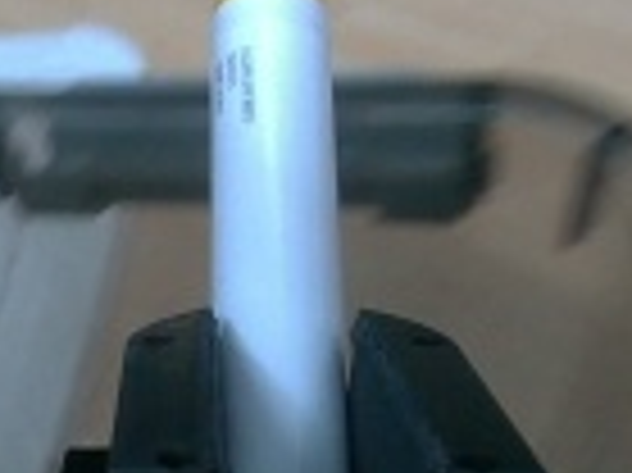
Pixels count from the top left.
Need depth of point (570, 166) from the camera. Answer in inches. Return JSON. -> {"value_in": 6.8}
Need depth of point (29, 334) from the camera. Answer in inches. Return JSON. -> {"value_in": 12.1}
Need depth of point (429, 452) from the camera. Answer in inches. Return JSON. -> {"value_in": 3.0}
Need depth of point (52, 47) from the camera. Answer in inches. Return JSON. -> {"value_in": 15.3}
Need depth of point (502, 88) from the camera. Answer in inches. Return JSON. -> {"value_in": 7.0}
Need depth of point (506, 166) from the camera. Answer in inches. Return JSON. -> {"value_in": 7.1}
